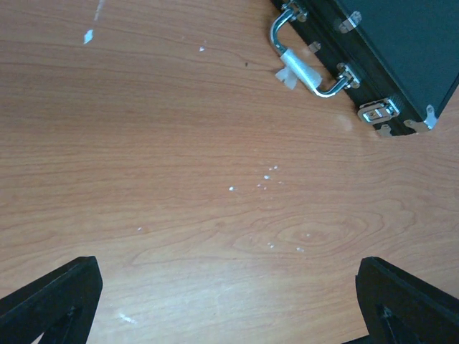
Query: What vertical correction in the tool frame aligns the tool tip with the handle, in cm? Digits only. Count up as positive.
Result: 3.5
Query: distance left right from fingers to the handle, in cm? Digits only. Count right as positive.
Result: 13.3
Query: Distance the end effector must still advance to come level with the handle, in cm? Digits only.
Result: 25.8
